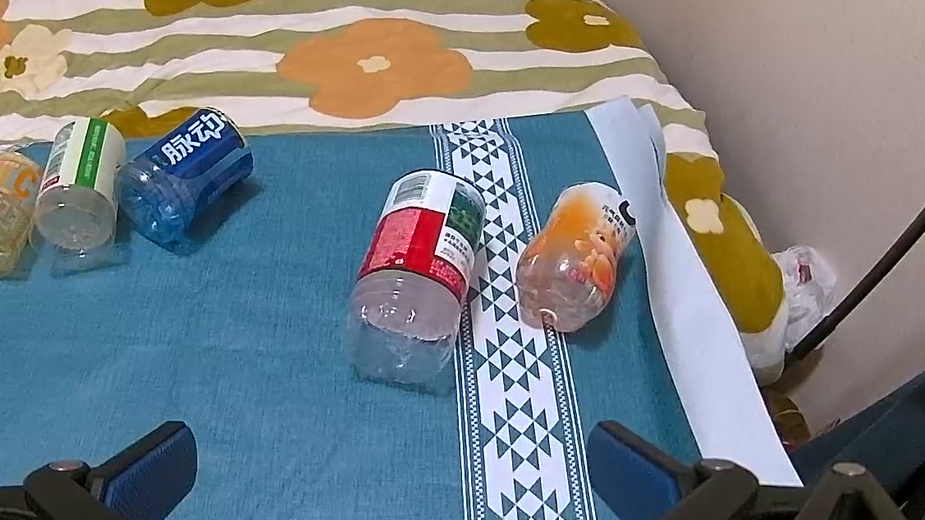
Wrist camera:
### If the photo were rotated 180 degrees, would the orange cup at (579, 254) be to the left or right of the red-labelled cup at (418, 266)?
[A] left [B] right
[A]

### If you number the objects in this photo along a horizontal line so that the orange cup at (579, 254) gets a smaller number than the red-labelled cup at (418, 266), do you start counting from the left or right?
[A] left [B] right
[B]

